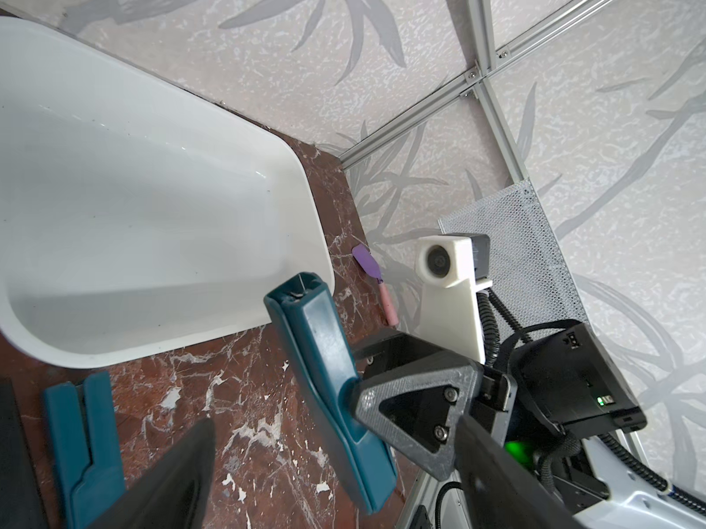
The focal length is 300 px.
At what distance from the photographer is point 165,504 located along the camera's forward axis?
0.215 ft

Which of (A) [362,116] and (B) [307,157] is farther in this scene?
(A) [362,116]

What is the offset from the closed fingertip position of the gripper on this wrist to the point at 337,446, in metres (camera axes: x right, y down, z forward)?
(-0.002, 0.035, 0.052)

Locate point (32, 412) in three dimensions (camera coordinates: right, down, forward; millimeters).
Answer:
(-227, 98, 195)

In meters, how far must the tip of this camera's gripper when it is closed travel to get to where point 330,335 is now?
0.046

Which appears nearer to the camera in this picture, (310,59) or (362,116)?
(310,59)

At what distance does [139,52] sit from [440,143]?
620mm

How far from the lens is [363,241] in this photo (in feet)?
2.494

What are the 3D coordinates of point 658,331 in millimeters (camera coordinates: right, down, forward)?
(566, 117, 593)

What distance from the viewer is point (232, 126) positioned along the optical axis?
1.235ft

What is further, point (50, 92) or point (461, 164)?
point (461, 164)

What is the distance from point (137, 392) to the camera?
251 millimetres

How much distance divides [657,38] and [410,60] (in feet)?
1.417

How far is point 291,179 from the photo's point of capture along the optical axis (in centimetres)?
48.4

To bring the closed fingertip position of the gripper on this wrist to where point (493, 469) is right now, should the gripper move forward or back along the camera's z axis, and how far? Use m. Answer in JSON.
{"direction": "back", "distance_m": 0.021}

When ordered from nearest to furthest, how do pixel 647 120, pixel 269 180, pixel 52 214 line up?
pixel 52 214, pixel 269 180, pixel 647 120

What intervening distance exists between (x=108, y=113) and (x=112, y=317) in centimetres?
19.9

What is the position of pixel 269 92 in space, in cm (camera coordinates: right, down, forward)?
(-15.0, -28.8, 51.9)

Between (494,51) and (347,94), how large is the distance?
29.5cm

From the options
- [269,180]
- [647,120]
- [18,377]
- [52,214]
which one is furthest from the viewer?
[647,120]

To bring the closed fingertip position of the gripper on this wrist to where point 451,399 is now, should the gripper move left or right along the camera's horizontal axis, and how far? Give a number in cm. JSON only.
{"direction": "right", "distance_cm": 6.2}

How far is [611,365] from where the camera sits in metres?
0.210

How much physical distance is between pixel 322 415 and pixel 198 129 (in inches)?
14.20

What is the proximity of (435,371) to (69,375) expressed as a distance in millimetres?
272

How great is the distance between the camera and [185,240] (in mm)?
332

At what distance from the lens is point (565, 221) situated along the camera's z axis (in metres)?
0.642

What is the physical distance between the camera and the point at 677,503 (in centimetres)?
27.1
